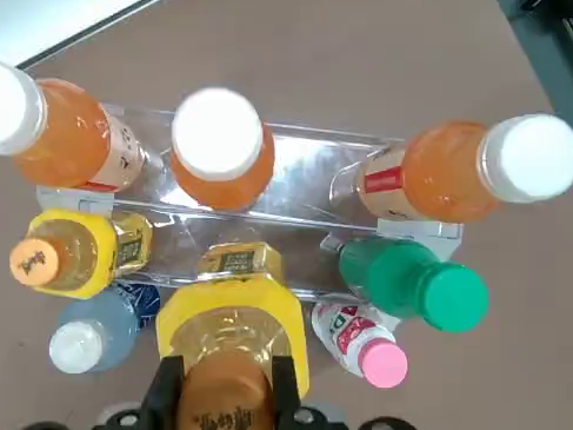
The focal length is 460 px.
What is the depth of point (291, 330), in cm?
19.1
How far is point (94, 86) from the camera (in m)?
0.57
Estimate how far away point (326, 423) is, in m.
0.11
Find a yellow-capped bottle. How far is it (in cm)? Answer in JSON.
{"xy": [70, 255], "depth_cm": 28.0}
